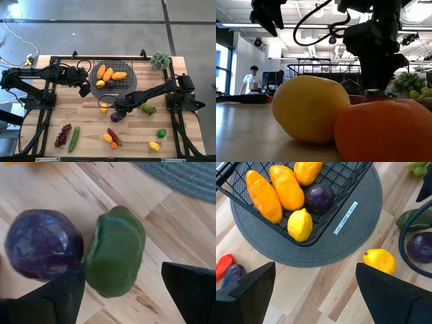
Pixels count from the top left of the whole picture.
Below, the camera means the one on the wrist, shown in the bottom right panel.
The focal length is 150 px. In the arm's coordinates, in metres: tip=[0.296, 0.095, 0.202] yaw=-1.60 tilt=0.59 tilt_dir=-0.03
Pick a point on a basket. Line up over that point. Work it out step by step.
Basket: at (341, 180)
Where the gripper would land: (311, 276)
Gap right in the image ≈ 0.079 m
Gap up in the image ≈ 0.235 m
Image right, in the arm's axes = (cos(yaw), sin(yaw)) = (cos(-1.60), sin(-1.60)) = (-0.029, -1.000)
Image up, in the arm's axes = (-sin(yaw), cos(yaw)) = (1.000, -0.029)
Move = gap right × image right + gap up × image up = 0.079 × (-0.029, -1.000) + 0.235 × (1.000, -0.029) = (0.233, -0.086) m
New position = tip + move = (0.296, 0.095) + (0.233, -0.086) = (0.529, 0.009) m
Length of the move = √(0.233² + (-0.086)²) = 0.248 m
Lined up before the move (within 0.02 m)? 0.248 ≥ 0.02, so no
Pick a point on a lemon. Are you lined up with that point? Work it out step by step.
Lemon: at (299, 225)
Where the gripper would land: (311, 276)
Gap right in the image ≈ -0.023 m
Gap up in the image ≈ 0.098 m
Image right, in the arm's axes = (cos(yaw), sin(yaw)) = (cos(-1.60), sin(-1.60)) = (-0.029, -1.000)
Image up, in the arm's axes = (-sin(yaw), cos(yaw)) = (1.000, -0.029)
Move = gap right × image right + gap up × image up = -0.023 × (-0.029, -1.000) + 0.098 × (1.000, -0.029) = (0.099, 0.020) m
New position = tip + move = (0.296, 0.095) + (0.099, 0.020) = (0.395, 0.115) m
Length of the move = √(0.099² + 0.020²) = 0.101 m
Lined up (within 0.02 m)? 0.101 ≥ 0.02, so no
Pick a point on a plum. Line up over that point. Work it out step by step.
Plum: at (319, 198)
Where the gripper would land: (311, 276)
Gap right in the image ≈ 0.018 m
Gap up in the image ≈ 0.153 m
Image right, in the arm's axes = (cos(yaw), sin(yaw)) = (cos(-1.60), sin(-1.60)) = (-0.029, -1.000)
Image up, in the arm's axes = (-sin(yaw), cos(yaw)) = (1.000, -0.029)
Move = gap right × image right + gap up × image up = 0.018 × (-0.029, -1.000) + 0.153 × (1.000, -0.029) = (0.152, -0.022) m
New position = tip + move = (0.296, 0.095) + (0.152, -0.022) = (0.448, 0.073) m
Length of the move = √(0.152² + (-0.022)²) = 0.154 m
Lined up before the move (within 0.02 m)? 0.154 ≥ 0.02, so no
